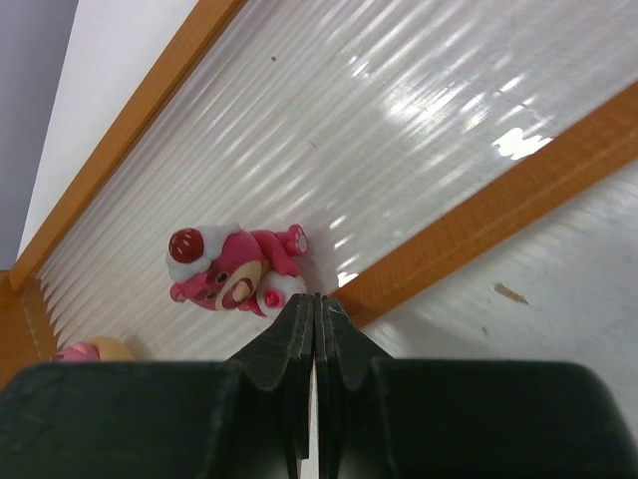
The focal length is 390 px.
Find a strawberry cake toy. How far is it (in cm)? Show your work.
Pixel: (224, 268)
Endpoints: (168, 271), (299, 271)
Apparent size = 299 − 168 = 131 px
True size ≈ 5.4 cm
Distance from the camera = focal length × true size / apparent size = 390 × 5.4 / 131 = 16.1 cm
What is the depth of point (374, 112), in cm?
17.2
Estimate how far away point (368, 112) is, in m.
0.17
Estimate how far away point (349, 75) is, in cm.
17.9
